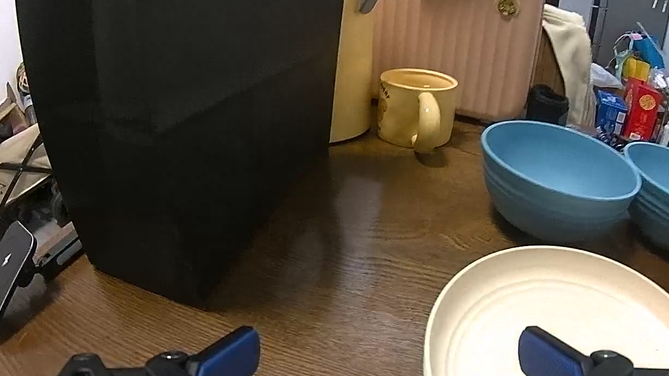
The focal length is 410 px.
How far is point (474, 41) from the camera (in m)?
0.502
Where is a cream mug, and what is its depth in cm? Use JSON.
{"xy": [418, 99], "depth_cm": 44.5}
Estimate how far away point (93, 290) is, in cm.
26.1
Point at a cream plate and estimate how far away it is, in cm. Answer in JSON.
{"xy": [589, 300], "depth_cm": 27.2}
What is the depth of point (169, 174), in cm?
20.4
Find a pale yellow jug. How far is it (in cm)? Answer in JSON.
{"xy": [351, 107], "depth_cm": 46.7}
